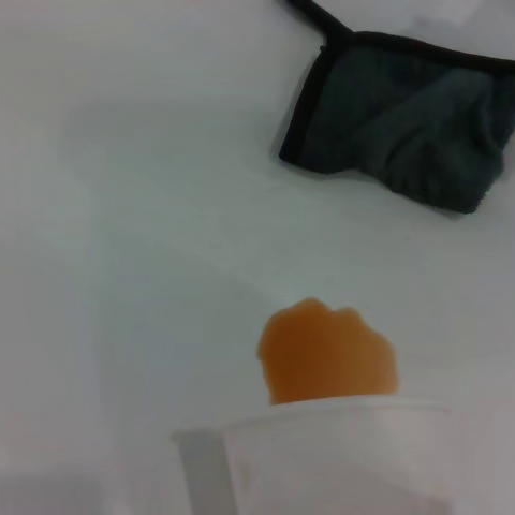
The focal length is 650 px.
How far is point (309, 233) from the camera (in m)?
0.294
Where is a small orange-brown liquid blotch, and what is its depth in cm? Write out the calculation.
Pixel: (318, 353)
Opposite edges: (259, 354), (388, 342)
Size in the image = √((388 - 259)² + (354 - 342)²) = 130 px
Actual size ≈ 5.6 cm
Depth = focal length × actual size / size in the image = 650 × 5.6 / 130 = 28.0 cm
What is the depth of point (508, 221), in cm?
31.6
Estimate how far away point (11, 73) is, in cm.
30.9
